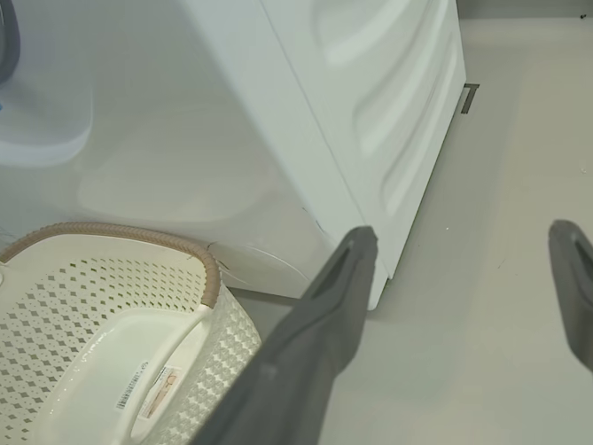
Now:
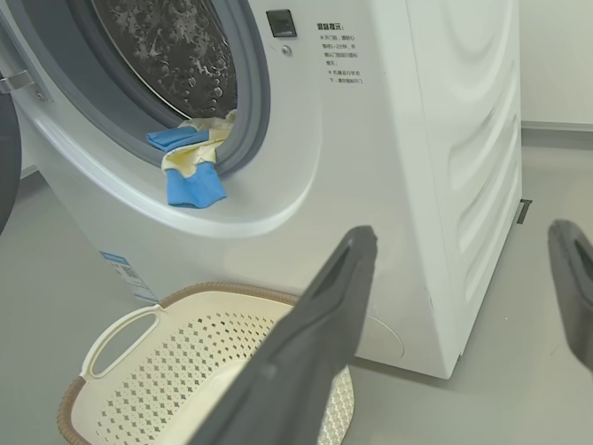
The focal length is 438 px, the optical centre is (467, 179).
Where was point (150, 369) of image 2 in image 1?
[7, 336]
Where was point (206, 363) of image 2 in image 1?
[89, 318]
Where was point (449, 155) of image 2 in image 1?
[314, 14]
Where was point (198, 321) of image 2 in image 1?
[60, 271]
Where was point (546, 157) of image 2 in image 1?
[494, 30]
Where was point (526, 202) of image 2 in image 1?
[471, 87]
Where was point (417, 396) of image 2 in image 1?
hidden
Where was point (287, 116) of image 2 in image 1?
out of view
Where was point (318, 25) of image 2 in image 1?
out of view
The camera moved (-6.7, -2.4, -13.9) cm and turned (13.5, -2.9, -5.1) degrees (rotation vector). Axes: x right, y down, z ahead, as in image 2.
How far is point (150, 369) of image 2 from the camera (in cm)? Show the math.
Same point in image 1: (7, 336)
Lens distortion: too large to triangulate
Depth by eye ≈ 54.5 cm
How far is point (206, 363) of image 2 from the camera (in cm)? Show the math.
Same point in image 1: (89, 318)
Lens distortion: too large to triangulate
Depth by eye ≈ 61.0 cm
